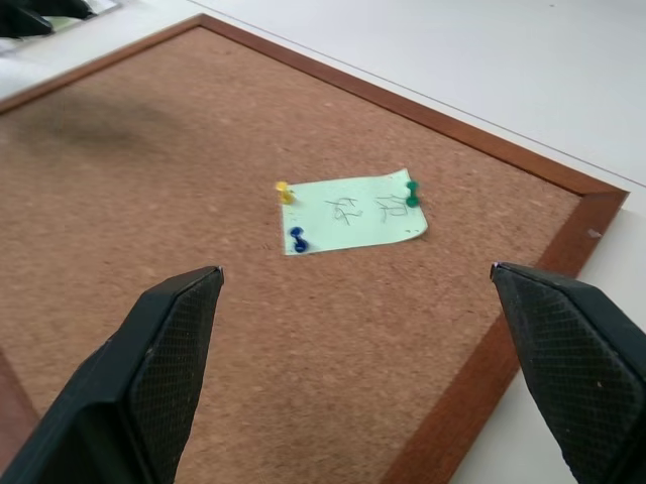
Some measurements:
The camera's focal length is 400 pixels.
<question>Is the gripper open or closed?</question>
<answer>The gripper is open, with its two fingers far apart.</answer>
<question>In this photo, does the spot at (197, 38) lie less than 28 cm from the point the shot was taken from?</question>
<answer>no</answer>
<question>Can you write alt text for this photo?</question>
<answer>A robot gripper over a wood-framed cork board, where a pale green note with handwriting is held by yellow, blue and green push pins.</answer>
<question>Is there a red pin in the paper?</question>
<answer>No, there's no red pin.</answer>
<question>Please report the distance between the lens and the green note near (351, 214). In centimeters, please. Tell me briefly.</question>
<answer>21.6 cm, roughly.</answer>
